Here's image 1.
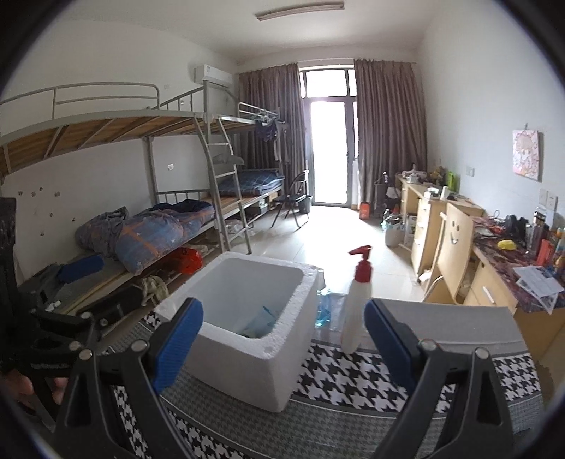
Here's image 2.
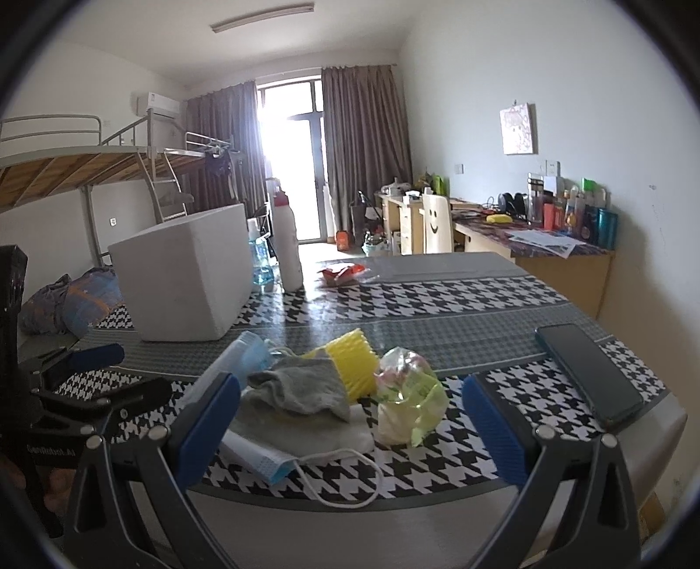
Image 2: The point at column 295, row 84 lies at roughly 303.0 cm from the camera.
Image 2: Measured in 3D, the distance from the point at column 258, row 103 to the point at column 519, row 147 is 360.2 cm.
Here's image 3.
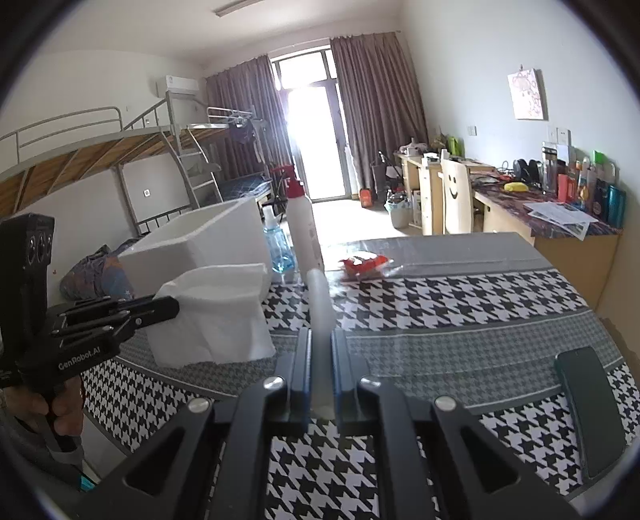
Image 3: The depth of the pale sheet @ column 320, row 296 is 14.8 cm.
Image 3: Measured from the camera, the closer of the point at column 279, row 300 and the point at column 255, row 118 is the point at column 279, row 300.
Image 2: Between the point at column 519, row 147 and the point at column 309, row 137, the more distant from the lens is the point at column 309, row 137.
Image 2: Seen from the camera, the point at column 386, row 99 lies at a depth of 304.5 cm.
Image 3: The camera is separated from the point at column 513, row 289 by 29.0 cm.
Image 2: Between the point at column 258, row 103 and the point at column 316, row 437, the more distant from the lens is the point at column 258, row 103.
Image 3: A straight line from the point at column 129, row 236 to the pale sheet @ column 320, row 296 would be 283.9 cm long.
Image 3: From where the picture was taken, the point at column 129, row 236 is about 205.2 cm away.
